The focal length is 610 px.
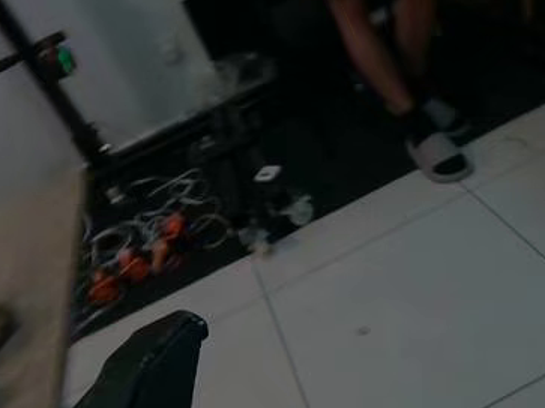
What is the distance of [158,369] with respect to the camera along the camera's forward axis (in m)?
0.09

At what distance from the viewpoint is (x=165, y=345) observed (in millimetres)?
93

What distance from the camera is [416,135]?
1561mm

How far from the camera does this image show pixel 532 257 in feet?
3.84

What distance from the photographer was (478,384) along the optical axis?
0.99m

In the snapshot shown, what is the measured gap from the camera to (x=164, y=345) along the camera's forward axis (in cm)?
9.2
